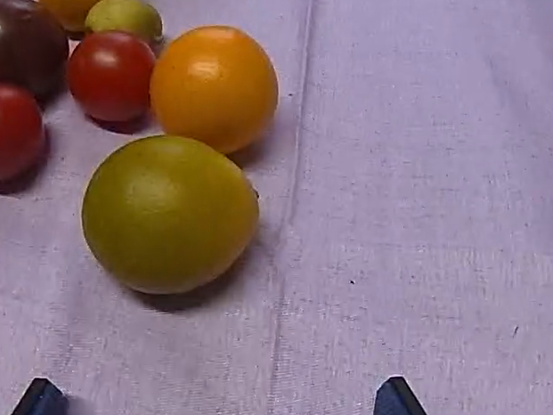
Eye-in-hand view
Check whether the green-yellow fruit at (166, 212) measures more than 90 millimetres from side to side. No.
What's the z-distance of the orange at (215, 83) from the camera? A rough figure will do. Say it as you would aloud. One hundred forty-two millimetres.
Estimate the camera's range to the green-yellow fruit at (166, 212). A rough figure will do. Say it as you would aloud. One hundred seventeen millimetres.
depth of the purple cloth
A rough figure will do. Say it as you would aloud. One hundred fifty millimetres.
